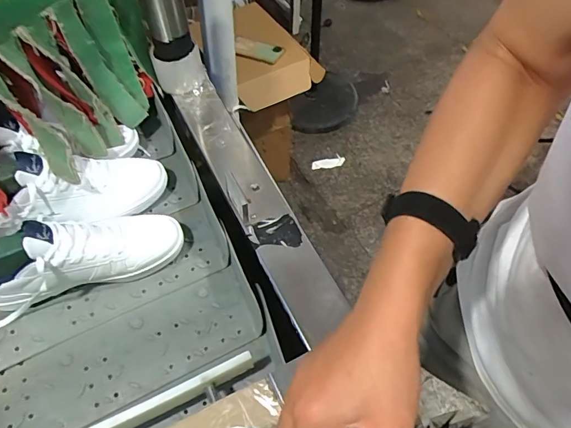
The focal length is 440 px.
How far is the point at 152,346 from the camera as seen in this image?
24.22 inches

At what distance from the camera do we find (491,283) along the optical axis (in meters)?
0.473

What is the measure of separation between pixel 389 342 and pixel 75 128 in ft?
1.931

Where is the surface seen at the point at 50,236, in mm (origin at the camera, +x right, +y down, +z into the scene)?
(-293, 28, 562)

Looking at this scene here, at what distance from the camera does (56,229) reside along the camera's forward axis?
580 mm

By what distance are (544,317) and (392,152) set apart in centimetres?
143.6

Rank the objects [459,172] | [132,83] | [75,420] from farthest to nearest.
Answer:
[132,83] > [75,420] > [459,172]

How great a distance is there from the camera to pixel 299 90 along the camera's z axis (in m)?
1.245

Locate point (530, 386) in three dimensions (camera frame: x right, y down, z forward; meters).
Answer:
(0.225, 0.158, 0.393)

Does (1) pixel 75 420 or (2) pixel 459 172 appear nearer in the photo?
(2) pixel 459 172

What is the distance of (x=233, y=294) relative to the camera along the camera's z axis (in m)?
0.655

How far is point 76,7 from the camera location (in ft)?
2.172

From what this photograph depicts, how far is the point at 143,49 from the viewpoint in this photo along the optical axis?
0.768 meters

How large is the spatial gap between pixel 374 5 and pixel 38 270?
2364mm

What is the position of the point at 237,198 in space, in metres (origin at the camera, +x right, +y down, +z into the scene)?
(-0.068, -0.023, 0.628)

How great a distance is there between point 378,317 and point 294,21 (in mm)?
2191

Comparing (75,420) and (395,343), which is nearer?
(395,343)

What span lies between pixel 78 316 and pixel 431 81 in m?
1.859

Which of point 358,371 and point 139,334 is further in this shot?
point 139,334

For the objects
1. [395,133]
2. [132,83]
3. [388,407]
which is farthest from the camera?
[395,133]

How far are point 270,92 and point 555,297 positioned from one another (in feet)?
3.191

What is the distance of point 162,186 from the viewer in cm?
71.3

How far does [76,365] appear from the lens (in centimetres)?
60.3
